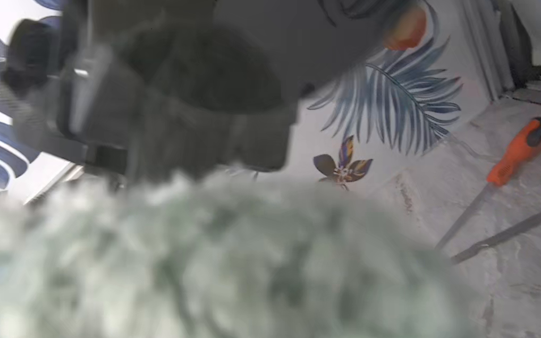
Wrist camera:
distance to the point at (444,148) minus distance to the point at (448,211): 4 in
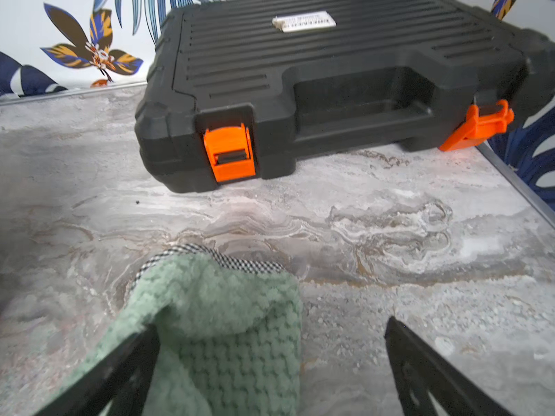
distance to the point at (530,166) minus distance to the point at (277,133): 3 in
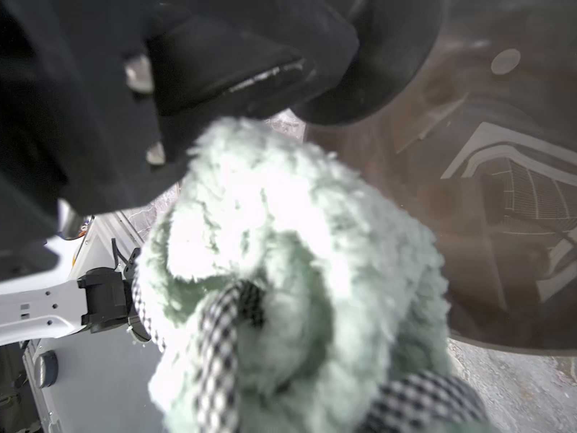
distance to the point at (97,331) minus distance to the point at (148,313): 10 in
